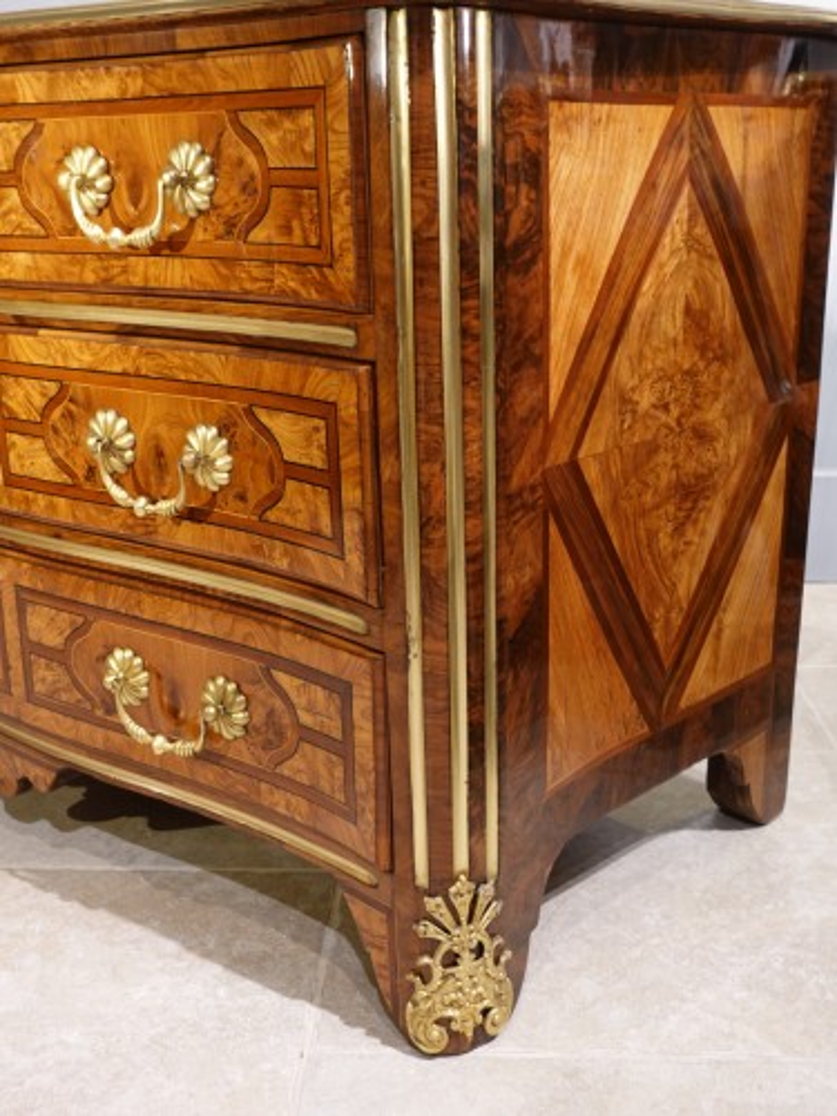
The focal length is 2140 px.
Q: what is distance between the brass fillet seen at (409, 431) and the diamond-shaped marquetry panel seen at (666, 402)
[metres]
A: 0.29m
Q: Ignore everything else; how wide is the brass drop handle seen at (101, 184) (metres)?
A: 0.11m
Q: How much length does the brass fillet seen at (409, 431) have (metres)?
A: 0.63m
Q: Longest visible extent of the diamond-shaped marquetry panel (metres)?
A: 0.53m
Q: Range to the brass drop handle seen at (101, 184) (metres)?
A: 1.68m
